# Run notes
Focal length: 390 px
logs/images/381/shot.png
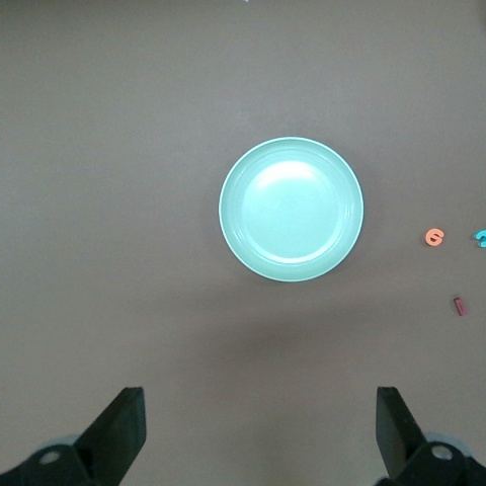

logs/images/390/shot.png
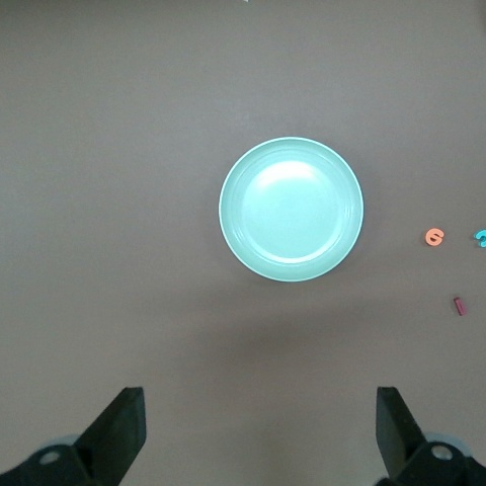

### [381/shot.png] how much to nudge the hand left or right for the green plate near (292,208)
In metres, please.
0.017 meters right.

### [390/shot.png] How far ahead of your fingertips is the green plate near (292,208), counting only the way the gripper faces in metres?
0.401 meters.

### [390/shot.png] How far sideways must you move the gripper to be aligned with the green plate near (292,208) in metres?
0.017 meters right.

